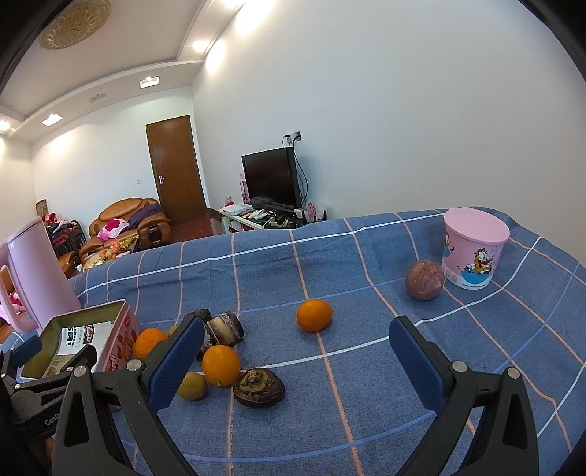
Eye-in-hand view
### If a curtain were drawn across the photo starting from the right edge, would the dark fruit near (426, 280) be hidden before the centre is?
yes

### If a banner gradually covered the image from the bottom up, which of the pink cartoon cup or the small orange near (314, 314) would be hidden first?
the small orange

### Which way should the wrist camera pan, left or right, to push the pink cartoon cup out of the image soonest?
left

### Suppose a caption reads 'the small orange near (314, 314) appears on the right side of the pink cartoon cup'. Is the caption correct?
no

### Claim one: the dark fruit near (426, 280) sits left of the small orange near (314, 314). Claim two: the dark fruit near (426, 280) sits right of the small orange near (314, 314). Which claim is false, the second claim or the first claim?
the first claim

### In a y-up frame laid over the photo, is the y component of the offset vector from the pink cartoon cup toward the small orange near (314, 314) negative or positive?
negative

